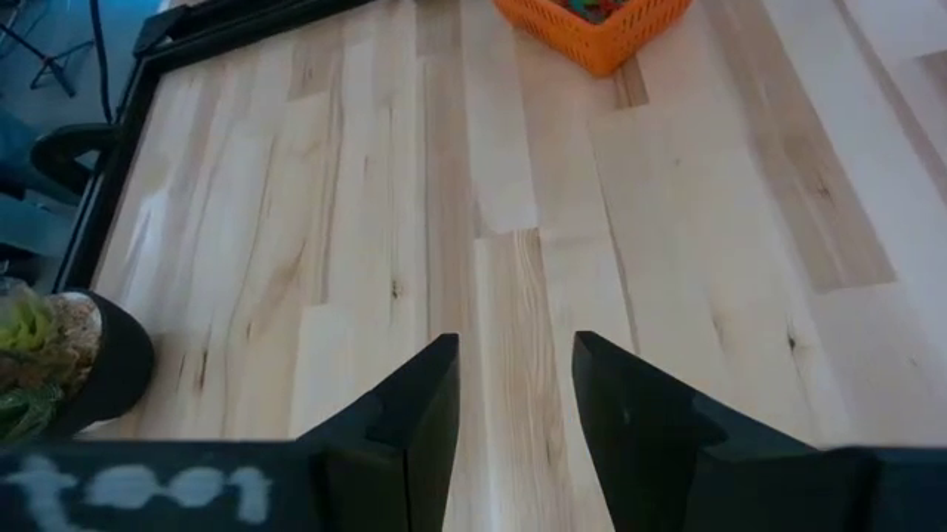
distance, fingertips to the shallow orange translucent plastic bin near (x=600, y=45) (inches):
11
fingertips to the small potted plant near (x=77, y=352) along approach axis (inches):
7
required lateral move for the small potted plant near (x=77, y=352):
left
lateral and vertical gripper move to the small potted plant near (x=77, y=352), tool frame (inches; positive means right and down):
[-11, 4]
